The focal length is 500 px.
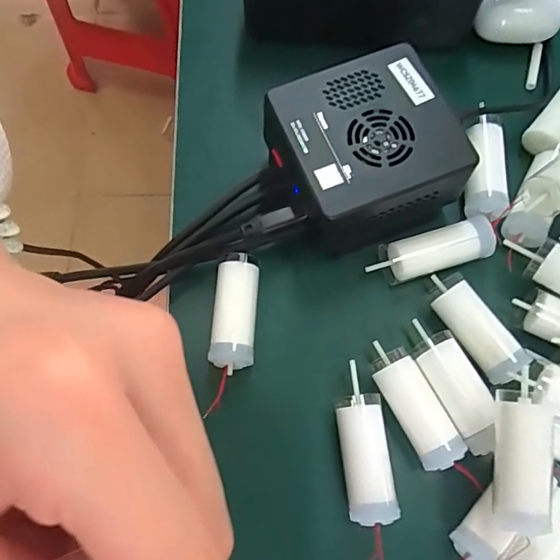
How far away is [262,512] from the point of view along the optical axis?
0.234 meters

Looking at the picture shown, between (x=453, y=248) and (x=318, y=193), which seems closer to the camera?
(x=318, y=193)

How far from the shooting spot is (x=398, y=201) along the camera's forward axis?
0.228 meters

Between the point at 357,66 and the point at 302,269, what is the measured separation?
10.1 centimetres

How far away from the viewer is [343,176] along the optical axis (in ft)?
0.733

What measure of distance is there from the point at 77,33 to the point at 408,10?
970 mm

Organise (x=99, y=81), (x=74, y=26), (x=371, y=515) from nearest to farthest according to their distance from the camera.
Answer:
(x=371, y=515) < (x=74, y=26) < (x=99, y=81)

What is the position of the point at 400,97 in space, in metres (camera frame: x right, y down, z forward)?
(0.056, -0.084, 0.237)

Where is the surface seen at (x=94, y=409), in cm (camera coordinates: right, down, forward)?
(-2.9, 2.0, 7.8)

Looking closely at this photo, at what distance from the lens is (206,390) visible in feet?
0.786

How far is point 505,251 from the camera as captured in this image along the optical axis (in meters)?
0.248

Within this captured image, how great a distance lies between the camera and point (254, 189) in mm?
263

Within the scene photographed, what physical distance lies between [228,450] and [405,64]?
0.666ft

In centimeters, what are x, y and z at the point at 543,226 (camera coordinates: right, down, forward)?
(13.0, -2.6, 25.1)

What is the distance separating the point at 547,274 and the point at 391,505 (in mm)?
129

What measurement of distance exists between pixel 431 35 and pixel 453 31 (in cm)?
1.2

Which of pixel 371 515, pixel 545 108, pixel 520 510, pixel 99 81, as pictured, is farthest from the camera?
pixel 99 81

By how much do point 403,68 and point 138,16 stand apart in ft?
4.495

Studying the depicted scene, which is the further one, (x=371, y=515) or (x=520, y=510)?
(x=371, y=515)

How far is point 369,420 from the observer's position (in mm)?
218

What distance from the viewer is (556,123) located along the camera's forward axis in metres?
0.271

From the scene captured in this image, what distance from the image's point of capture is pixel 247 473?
0.240 meters

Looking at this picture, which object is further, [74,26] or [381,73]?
[74,26]
